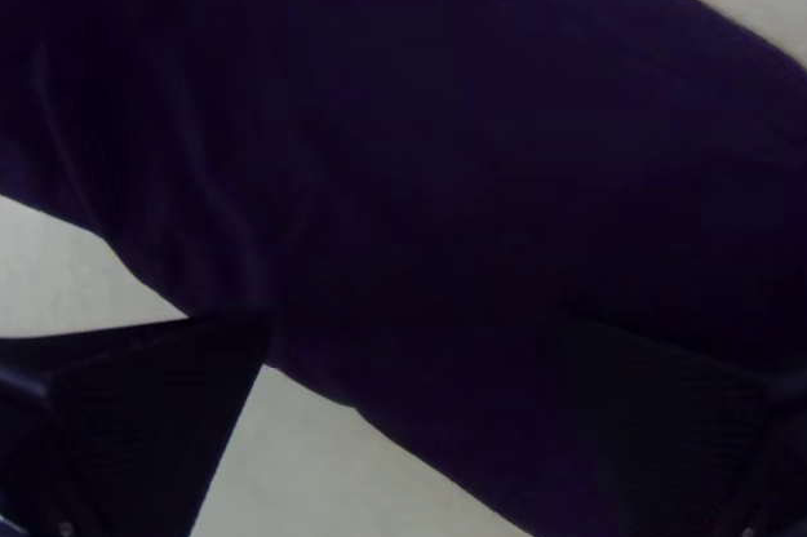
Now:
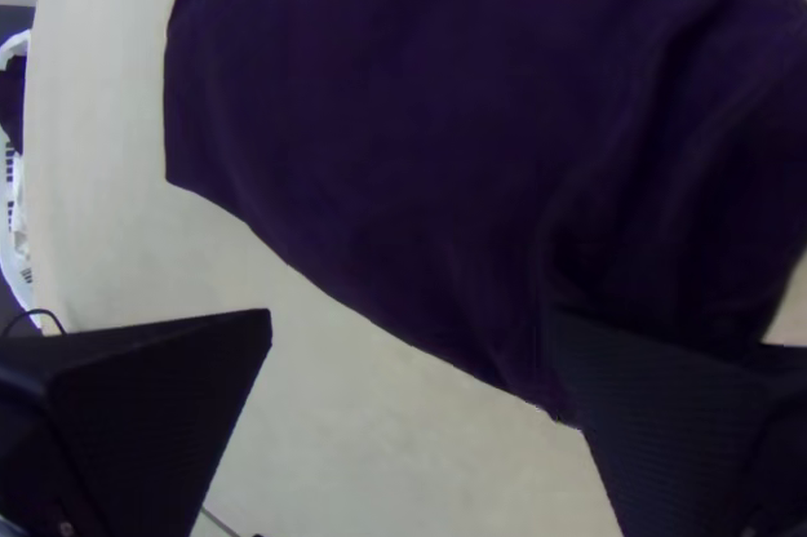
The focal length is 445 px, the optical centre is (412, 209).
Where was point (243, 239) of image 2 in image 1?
[362, 463]
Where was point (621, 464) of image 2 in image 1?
on the gripper
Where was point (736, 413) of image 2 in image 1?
on the gripper
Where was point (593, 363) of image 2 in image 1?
on the gripper
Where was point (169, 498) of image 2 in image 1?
on the gripper
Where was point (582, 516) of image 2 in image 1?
out of view
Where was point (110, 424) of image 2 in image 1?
on the gripper
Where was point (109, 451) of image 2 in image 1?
on the gripper
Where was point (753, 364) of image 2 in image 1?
on the gripper
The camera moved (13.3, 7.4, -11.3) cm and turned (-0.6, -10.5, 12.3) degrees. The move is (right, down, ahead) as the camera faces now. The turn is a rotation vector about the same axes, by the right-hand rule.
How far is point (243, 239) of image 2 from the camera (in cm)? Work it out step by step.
Same point in image 1: (362, 463)
Lens distortion: too large to triangulate
Estimated depth ~ 26.0 cm
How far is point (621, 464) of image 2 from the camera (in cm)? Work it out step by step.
Same point in image 1: it moves with the camera, so can't triangulate
Estimated depth ~ 7.0 cm
